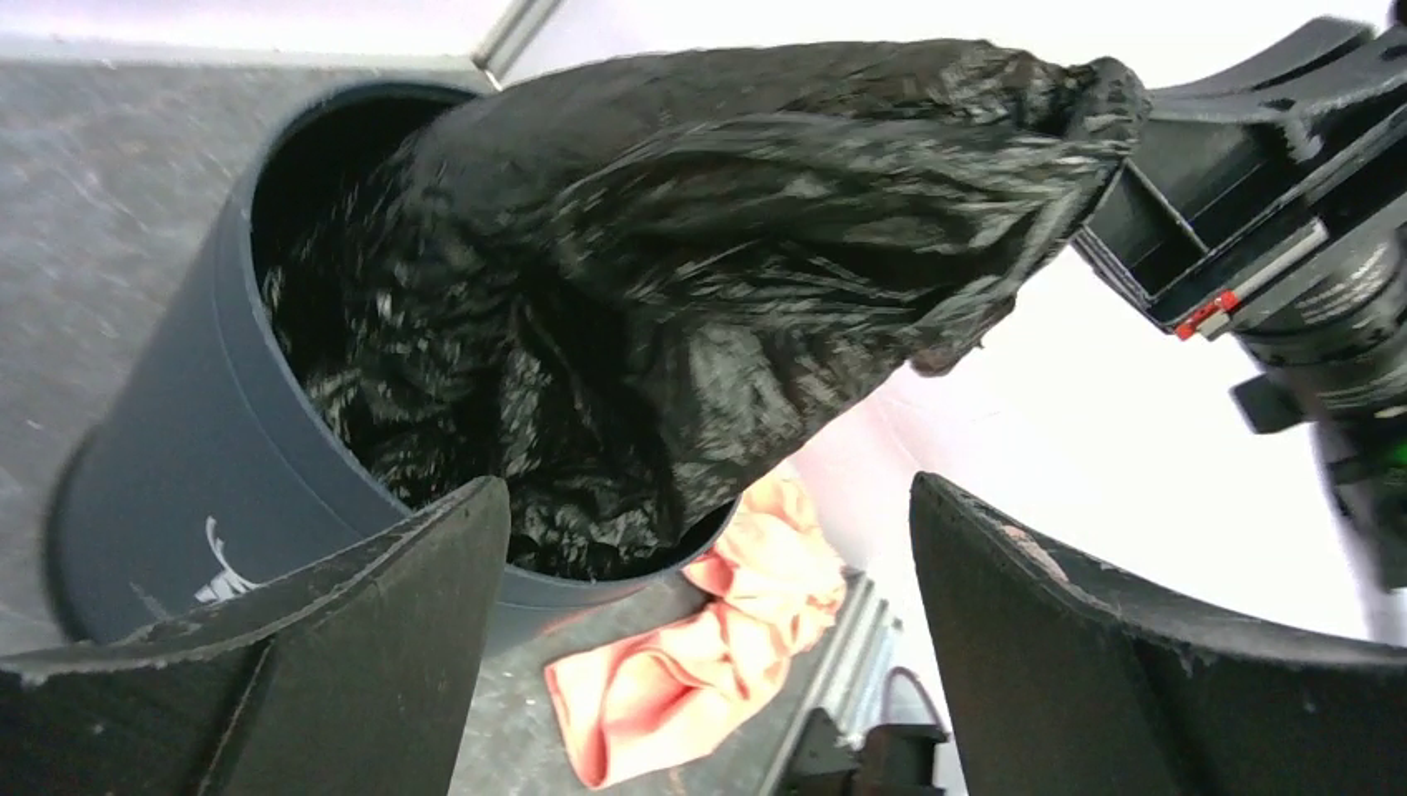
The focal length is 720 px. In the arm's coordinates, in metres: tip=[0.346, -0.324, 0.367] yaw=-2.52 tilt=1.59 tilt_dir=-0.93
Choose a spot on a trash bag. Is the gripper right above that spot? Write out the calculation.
Trash bag: at (666, 244)
Where the gripper would land: (222, 784)
Gap right in the picture ≈ -0.010 m, after correcting for the viewing angle (in raw pixels, the point is right of the landing spot)
Gap up in the picture ≈ 0.079 m
Picture right, in the arm's axes = (cos(yaw), sin(yaw)) = (cos(-2.52), sin(-2.52)) = (-0.813, -0.582)
Picture up, in the arm's axes = (-sin(yaw), cos(yaw)) = (0.582, -0.813)
Move = gap right × picture right + gap up × picture up = -0.010 × (-0.813, -0.582) + 0.079 × (0.582, -0.813) = (0.054, -0.058) m
Goal = tip + move = (0.346, -0.324) + (0.054, -0.058) = (0.400, -0.382) m
Distance to move = √(0.054² + (-0.058)²) = 0.079 m
Lined up (within 0.02 m)? 0.079 ≥ 0.02, so no
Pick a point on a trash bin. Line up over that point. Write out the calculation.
Trash bin: at (218, 493)
Where the gripper would land: (222, 784)
Gap right in the picture ≈ -0.071 m
Gap up in the picture ≈ 0.041 m
Picture right, in the arm's axes = (cos(yaw), sin(yaw)) = (cos(-2.52), sin(-2.52)) = (-0.813, -0.582)
Picture up, in the arm's axes = (-sin(yaw), cos(yaw)) = (0.582, -0.813)
Move = gap right × picture right + gap up × picture up = -0.071 × (-0.813, -0.582) + 0.041 × (0.582, -0.813) = (0.082, 0.008) m
Goal = tip + move = (0.346, -0.324) + (0.082, 0.008) = (0.428, -0.316) m
Distance to move = √(0.082² + 0.008²) = 0.082 m
Lined up already (within 0.02 m)? 0.082 ≥ 0.02, so no
